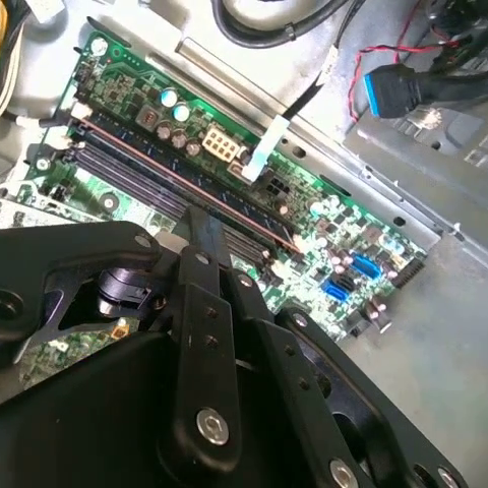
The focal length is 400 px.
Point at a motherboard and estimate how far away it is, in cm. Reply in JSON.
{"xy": [150, 151], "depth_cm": 21.0}
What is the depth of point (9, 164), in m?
0.238
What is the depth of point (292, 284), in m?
0.271
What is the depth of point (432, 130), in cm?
16.8
